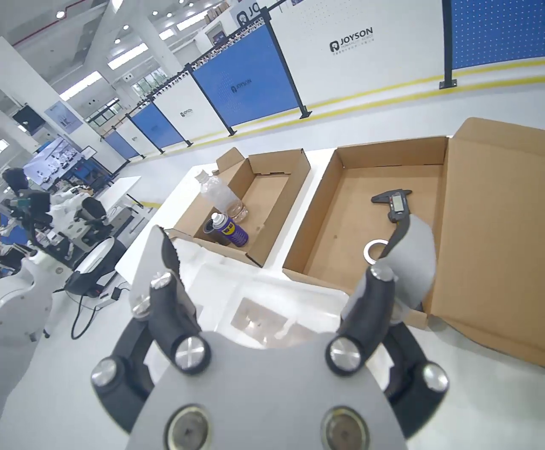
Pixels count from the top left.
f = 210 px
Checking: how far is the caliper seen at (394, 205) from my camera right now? ~37.7cm
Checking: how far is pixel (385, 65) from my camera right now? ~183.3cm
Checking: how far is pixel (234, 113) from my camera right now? ~313.9cm
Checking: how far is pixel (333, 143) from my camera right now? ~195.1cm
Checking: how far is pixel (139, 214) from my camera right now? ~285.2cm
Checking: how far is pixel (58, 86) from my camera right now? ~473.5cm
